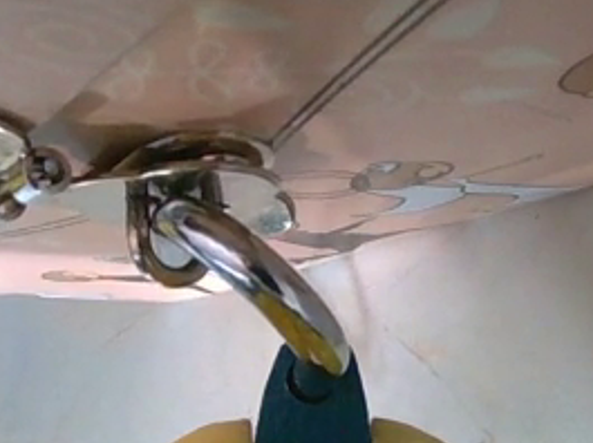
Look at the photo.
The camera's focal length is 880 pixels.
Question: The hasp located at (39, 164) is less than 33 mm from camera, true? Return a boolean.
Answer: False

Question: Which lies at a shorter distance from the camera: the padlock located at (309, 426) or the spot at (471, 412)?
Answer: Going with the padlock located at (309, 426).

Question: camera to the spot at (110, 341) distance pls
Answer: The spot at (110, 341) sits about 220 mm away.

